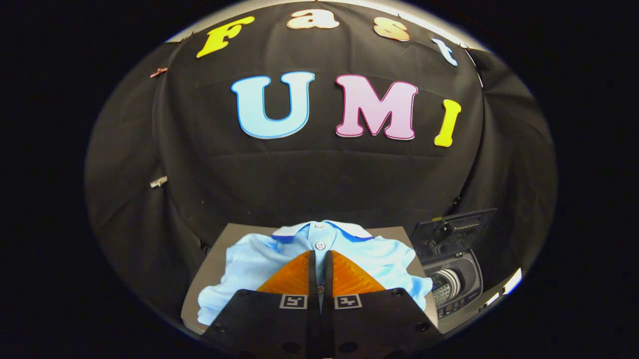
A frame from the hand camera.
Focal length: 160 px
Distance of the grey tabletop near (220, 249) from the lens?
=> Approx. 23.8 centimeters.
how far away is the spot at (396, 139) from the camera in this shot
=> Approx. 62.7 centimeters.
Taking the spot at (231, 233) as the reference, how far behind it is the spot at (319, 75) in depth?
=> Approx. 19.2 centimeters.
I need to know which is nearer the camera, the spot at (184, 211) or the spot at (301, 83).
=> The spot at (301, 83).
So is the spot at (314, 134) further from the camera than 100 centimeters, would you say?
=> Nope.
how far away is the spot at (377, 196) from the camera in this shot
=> Approx. 76.8 centimeters.
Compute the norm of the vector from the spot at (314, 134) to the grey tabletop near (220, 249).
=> Approx. 53.7 centimeters.
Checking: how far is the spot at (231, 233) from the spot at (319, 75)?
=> Approx. 64.0 centimeters.
